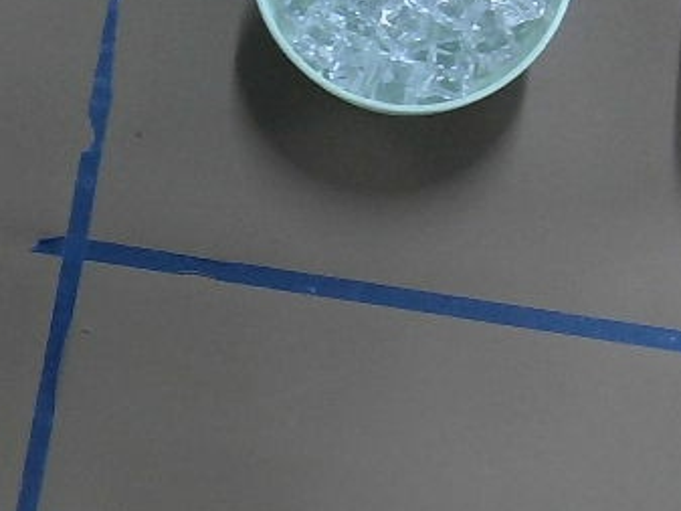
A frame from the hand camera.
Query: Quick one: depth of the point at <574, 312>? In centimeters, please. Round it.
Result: roughly 43 cm
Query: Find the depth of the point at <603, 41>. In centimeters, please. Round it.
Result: roughly 45 cm
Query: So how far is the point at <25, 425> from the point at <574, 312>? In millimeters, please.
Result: roughly 261 mm
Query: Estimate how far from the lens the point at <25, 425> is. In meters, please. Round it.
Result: roughly 0.43 m
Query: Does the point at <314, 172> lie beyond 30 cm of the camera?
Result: yep
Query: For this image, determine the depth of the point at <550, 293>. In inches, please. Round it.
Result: roughly 17 in
